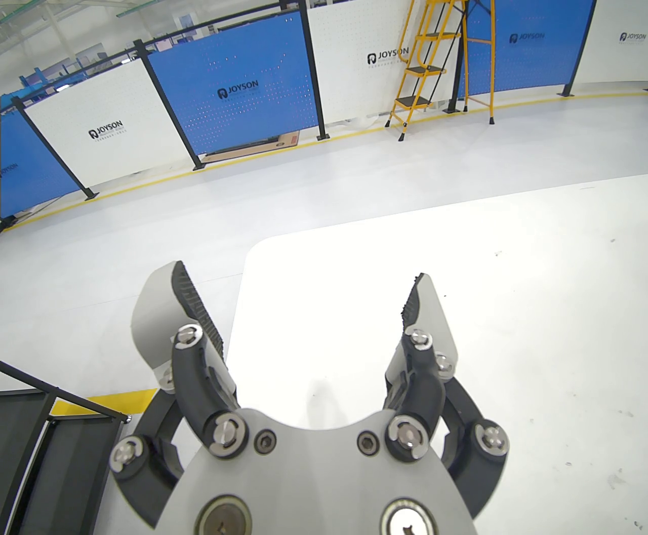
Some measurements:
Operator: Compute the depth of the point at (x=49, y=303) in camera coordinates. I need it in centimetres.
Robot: Roughly 161.3 centimetres.
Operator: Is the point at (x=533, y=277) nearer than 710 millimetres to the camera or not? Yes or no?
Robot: Yes
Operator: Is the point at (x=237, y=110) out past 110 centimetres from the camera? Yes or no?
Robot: Yes
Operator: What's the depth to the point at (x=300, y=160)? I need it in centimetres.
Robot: It's 232.7 centimetres away.
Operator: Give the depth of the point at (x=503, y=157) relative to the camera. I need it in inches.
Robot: 68.8 inches.
